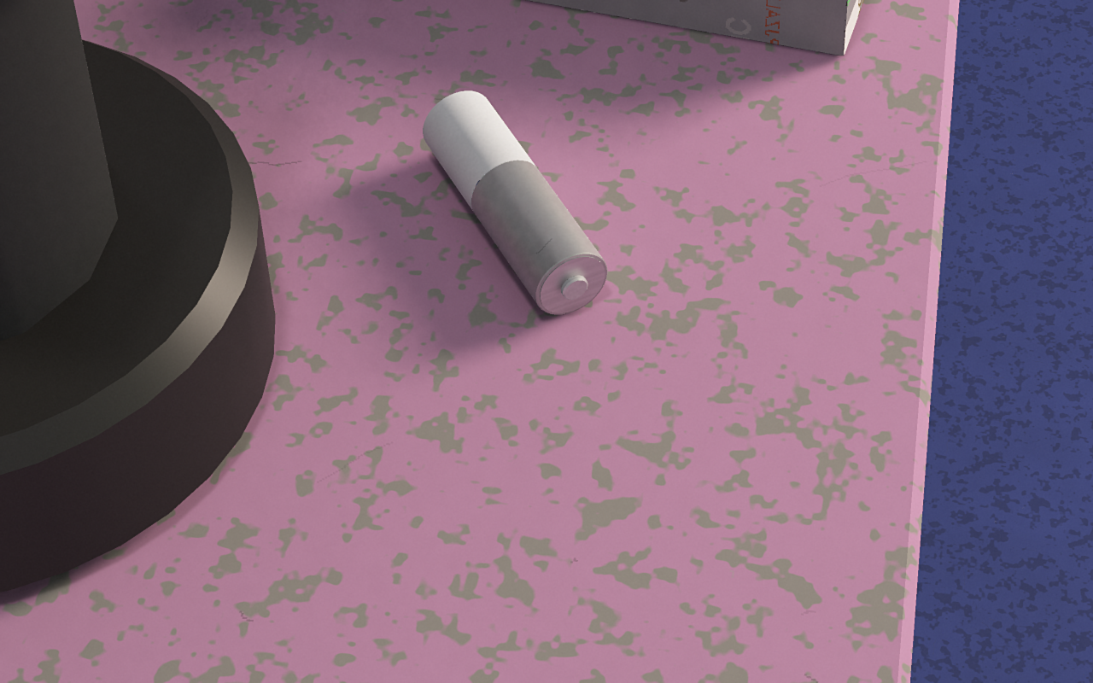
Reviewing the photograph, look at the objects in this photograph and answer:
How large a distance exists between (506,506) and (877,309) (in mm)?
80

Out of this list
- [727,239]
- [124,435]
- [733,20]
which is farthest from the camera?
[733,20]

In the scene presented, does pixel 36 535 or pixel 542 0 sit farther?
pixel 542 0

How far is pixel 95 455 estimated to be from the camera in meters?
0.406

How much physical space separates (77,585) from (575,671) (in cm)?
8.4

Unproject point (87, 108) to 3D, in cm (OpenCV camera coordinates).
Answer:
(-7.3, -3.7, 41.1)

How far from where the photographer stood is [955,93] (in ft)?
5.895

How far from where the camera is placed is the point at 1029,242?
1692 mm

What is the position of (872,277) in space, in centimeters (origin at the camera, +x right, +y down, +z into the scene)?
(5.9, -1.2, 46.6)

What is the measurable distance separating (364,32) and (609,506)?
135 mm

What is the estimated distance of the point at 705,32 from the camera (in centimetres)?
51.5

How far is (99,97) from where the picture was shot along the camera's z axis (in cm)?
45.3

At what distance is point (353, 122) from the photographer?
500 mm

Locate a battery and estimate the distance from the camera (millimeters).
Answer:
[515,203], 462 millimeters

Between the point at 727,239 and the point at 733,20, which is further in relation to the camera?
the point at 733,20

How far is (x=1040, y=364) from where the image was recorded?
1616 millimetres

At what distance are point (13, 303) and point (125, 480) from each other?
34mm

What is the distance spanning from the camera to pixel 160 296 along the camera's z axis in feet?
1.373
